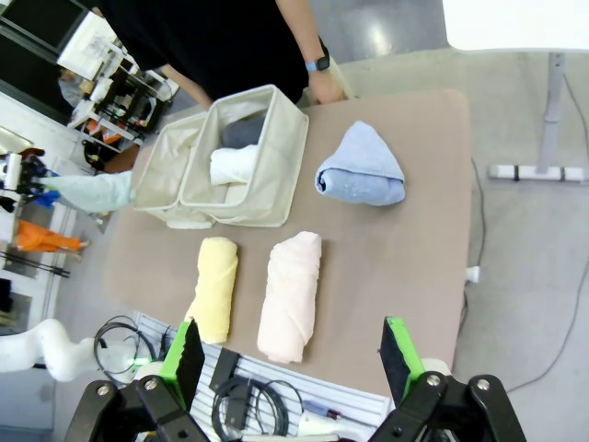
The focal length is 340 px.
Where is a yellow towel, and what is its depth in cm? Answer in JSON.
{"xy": [209, 308], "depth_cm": 68.1}
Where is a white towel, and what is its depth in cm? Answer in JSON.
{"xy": [287, 322], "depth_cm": 56.9}
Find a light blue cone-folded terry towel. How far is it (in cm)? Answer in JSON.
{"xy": [363, 172], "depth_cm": 50.9}
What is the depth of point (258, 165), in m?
0.622
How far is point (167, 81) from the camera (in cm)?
319.2
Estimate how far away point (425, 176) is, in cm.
57.9
